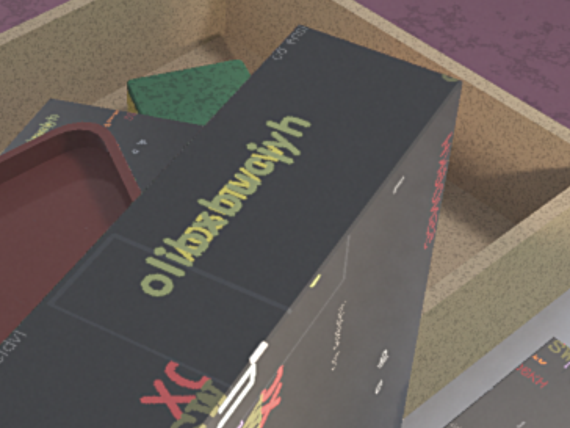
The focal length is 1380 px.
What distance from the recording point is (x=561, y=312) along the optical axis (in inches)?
28.96

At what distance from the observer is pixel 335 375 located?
398 mm

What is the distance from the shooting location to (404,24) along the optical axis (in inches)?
89.63

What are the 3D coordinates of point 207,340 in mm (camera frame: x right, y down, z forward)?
(-18, 30, 326)

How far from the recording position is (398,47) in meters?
0.784

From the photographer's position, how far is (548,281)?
0.720m

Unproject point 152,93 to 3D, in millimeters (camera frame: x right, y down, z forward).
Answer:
(-77, -70, 801)

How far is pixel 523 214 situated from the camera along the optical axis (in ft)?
2.530

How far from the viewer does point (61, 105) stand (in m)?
0.752

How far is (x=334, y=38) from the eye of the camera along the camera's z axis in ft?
1.370

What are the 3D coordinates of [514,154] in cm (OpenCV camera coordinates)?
(12.5, -3.2, 75.5)

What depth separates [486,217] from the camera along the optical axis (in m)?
0.783
